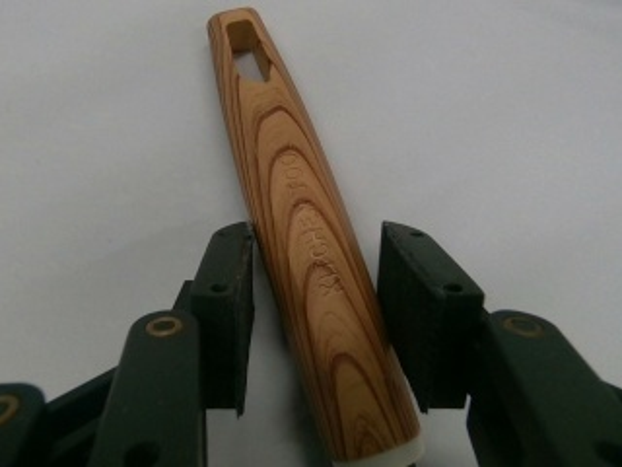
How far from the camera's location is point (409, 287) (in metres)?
0.08

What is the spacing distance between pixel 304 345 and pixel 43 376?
0.227 feet

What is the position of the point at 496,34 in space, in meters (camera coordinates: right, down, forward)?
(0.058, -0.063, 0.139)

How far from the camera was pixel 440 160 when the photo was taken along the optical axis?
0.12 metres

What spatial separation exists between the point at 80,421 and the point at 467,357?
0.204 ft

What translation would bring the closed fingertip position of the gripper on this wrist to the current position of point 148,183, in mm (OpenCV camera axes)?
(-44, -21, 0)

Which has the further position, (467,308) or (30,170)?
(30,170)

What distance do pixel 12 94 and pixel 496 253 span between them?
146 mm

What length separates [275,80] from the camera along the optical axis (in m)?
0.10

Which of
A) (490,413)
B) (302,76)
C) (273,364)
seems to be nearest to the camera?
(490,413)

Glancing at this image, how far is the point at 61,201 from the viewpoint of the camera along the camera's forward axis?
0.362ft

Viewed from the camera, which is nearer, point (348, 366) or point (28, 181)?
point (348, 366)

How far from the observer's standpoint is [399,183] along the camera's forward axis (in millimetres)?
122

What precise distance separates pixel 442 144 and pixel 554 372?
0.08 meters

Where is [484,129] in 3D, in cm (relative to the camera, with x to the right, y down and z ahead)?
(5.1, -3.1, 12.9)

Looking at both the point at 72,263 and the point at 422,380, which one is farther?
the point at 72,263

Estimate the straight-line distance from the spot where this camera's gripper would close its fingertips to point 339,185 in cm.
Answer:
2.3

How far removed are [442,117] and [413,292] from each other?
71mm

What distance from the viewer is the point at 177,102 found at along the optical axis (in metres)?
0.12

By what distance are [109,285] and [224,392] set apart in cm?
5.3

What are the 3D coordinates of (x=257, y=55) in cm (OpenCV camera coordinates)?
(-1.4, -4.5, 10.5)

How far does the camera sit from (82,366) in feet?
0.33

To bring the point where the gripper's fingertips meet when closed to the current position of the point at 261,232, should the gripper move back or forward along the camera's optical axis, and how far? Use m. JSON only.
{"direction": "back", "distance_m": 0.025}

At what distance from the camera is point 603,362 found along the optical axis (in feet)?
0.38

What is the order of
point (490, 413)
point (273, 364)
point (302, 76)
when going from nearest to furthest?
point (490, 413) < point (273, 364) < point (302, 76)

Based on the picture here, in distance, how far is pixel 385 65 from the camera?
13.2 cm

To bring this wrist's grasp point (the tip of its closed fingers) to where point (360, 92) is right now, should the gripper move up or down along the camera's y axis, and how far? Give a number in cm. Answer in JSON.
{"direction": "up", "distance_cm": 5.0}
